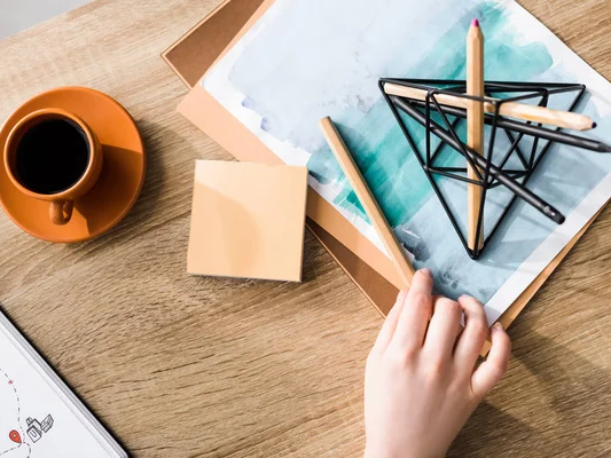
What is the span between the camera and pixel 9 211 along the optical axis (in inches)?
21.2

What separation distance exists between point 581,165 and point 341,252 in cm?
23

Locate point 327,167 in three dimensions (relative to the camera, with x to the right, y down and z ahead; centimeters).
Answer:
(2, -6, 55)

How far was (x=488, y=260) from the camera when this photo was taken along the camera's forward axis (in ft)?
1.74

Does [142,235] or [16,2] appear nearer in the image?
[142,235]

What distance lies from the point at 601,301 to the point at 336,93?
312 millimetres

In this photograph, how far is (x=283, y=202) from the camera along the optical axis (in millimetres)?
533

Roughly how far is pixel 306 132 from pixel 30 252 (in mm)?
289

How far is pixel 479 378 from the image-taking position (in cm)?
50

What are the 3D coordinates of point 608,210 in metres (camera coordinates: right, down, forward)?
(0.28, -0.02, 0.53)

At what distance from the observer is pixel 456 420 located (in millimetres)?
508

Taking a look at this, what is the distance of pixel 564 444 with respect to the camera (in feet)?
1.72

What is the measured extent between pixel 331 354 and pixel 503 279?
17cm

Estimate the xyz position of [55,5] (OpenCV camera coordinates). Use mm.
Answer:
(-386, -346, 905)

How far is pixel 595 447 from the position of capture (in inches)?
20.5

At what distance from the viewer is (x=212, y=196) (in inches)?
21.2

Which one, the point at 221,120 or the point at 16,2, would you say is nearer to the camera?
the point at 221,120

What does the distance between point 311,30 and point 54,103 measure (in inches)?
9.8

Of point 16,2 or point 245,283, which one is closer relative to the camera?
point 245,283

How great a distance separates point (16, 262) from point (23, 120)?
0.15 meters

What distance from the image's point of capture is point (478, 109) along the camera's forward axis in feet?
1.53
